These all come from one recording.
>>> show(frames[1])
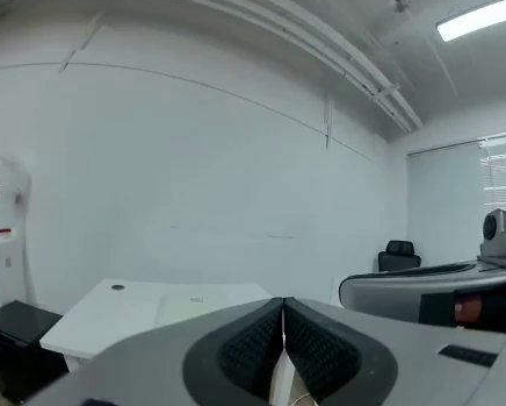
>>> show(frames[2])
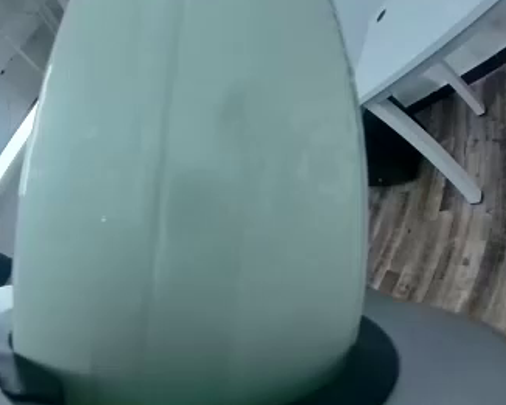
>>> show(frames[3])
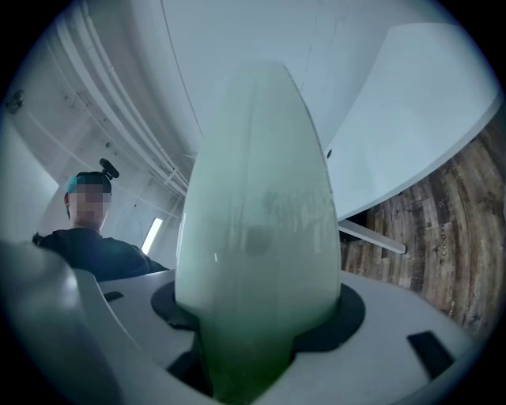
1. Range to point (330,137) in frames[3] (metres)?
0.82 m.
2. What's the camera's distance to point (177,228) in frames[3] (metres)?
2.96 m.
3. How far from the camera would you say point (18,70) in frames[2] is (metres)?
1.41 m.
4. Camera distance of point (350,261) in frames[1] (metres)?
1.59 m.
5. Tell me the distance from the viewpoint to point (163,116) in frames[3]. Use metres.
1.18 m.
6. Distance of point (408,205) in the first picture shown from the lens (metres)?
1.65 m.
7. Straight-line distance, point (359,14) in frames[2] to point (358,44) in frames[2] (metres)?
0.21 m.
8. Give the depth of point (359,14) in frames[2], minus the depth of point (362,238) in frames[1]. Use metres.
-0.58 m.
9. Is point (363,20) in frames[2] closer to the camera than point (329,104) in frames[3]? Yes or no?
No.
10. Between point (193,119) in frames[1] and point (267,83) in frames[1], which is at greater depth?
Point (267,83) in frames[1].
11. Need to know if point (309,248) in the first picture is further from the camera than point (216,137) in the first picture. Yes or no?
Yes.
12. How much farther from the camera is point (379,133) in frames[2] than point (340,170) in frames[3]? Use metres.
0.82 m.
